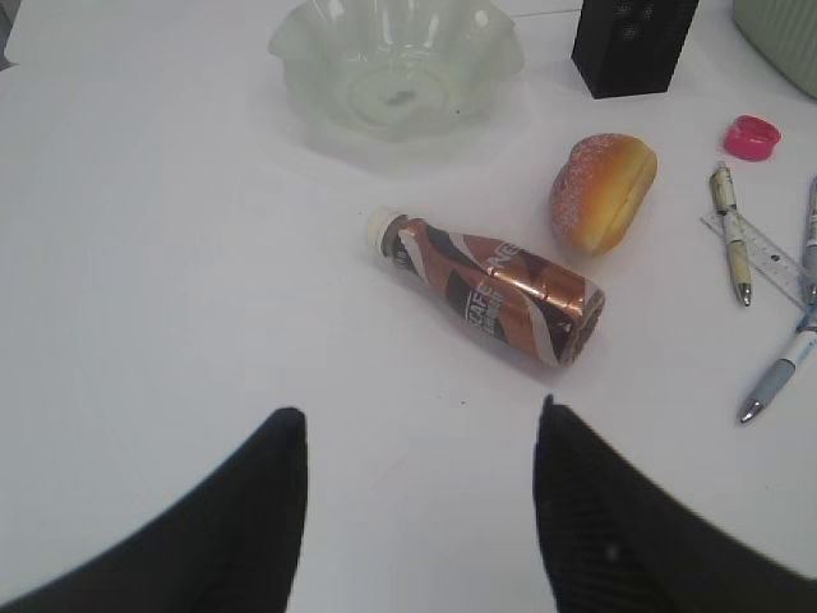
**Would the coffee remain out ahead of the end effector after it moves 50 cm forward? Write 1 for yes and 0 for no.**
0

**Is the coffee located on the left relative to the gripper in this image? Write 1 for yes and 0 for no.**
0

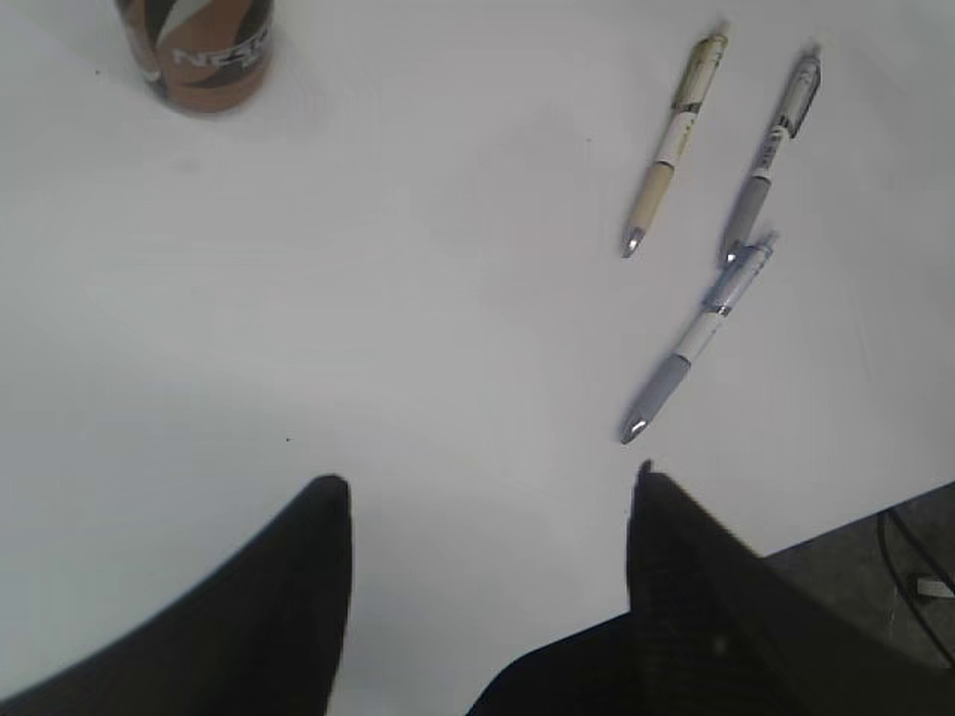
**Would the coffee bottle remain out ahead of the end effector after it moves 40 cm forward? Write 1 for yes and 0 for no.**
0

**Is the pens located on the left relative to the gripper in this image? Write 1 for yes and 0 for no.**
0

